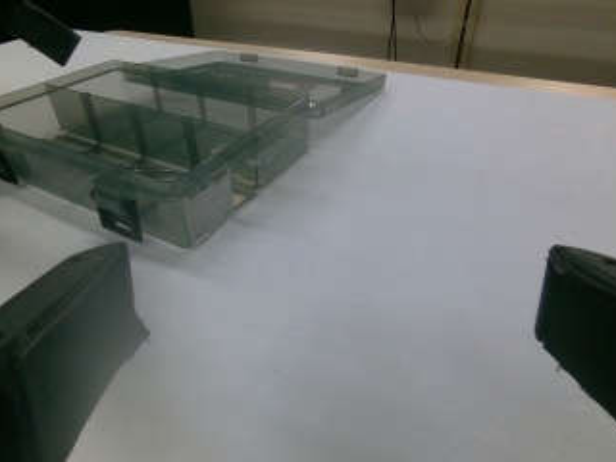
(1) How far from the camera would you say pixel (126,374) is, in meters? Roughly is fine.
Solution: Approximately 0.16 m.
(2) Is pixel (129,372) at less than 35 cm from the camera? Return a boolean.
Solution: True
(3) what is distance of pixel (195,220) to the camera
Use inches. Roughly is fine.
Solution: Approximately 8 in.
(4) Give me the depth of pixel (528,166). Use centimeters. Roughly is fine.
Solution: Approximately 27 cm.
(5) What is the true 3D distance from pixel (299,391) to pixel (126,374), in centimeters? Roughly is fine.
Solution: Approximately 7 cm.
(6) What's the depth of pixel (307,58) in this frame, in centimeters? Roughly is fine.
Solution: Approximately 54 cm.
